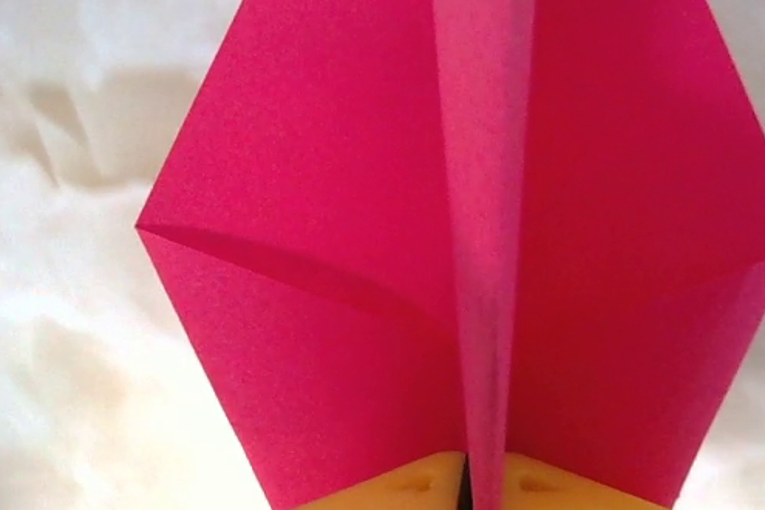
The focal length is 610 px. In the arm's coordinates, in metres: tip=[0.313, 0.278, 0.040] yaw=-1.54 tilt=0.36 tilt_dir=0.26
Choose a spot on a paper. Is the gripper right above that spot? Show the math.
Paper: pixel (342, 251)
Going straight down, the gripper lands at: (490, 406)
Error right in the image: about -0.023 m
Error up in the image: about 0.035 m
Image right, in the arm's axes = (cos(yaw), sin(yaw)) = (cos(-1.54), sin(-1.54)) = (0.031, -1.000)
Image up, in the arm's axes = (-sin(yaw), cos(yaw)) = (1.000, 0.031)
Move = error right * image right + error up * image up = -0.023 * (0.031, -1.000) + 0.035 * (1.000, 0.031) = (0.034, 0.024) m
Target = tip + move = (0.313, 0.278) + (0.034, 0.024) = (0.347, 0.302) m
Distance to move = sqrt(0.034^2 + 0.024^2) = 0.042 m
Lined up (within 0.02 m)? 0.042 >= 0.02, so no
